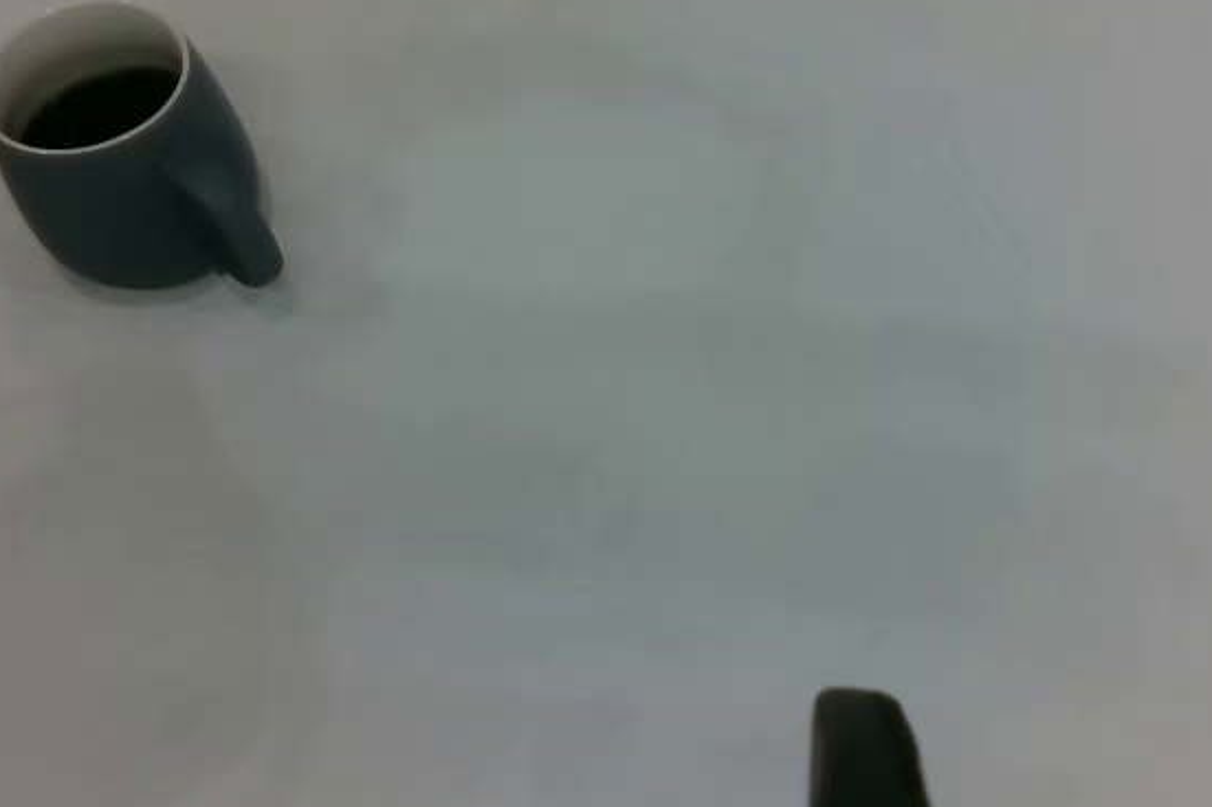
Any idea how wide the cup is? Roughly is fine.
0.10 metres, roughly.
